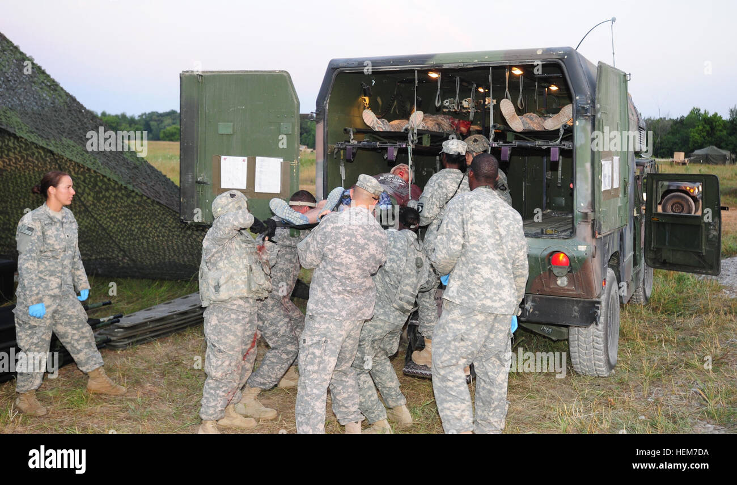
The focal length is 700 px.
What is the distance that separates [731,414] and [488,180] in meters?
2.40

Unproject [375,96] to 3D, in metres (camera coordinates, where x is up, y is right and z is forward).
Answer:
(1.42, 0.07, 6.78)

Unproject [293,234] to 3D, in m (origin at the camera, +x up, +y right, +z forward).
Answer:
(0.06, -0.53, 4.97)

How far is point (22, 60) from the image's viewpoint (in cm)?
723

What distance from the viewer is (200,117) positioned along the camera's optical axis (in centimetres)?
553

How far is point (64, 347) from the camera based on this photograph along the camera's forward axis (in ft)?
17.6

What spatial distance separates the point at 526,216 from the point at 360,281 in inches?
173

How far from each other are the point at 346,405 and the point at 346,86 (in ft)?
10.1

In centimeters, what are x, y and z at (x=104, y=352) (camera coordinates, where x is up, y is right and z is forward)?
(-96, -231, 607)

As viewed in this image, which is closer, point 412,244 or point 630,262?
point 412,244

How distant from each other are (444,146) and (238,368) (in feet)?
7.27

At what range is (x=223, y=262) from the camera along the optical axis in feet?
13.6

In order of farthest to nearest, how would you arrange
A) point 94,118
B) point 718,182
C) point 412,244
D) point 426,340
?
point 94,118
point 718,182
point 426,340
point 412,244

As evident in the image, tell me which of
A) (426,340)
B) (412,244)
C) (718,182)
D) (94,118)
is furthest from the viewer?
(94,118)

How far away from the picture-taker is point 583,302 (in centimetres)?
478

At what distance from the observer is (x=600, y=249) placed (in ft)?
15.8

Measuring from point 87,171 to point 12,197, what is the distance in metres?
1.01

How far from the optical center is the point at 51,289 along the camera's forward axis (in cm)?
472

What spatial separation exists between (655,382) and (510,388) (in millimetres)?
1173

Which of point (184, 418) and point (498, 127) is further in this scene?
point (498, 127)

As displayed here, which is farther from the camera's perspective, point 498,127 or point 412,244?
point 498,127

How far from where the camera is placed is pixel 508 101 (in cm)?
602

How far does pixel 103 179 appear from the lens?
698 centimetres
